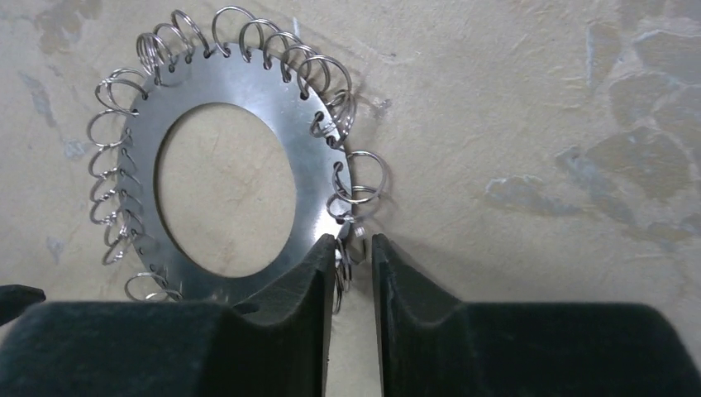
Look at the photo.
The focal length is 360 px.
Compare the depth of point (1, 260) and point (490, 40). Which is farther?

Point (1, 260).

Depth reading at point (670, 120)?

0.115 metres.

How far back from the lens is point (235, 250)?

0.181 metres.

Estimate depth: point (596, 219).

0.126 metres.

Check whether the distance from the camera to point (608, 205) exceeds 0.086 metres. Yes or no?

Yes.

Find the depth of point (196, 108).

0.178 metres.

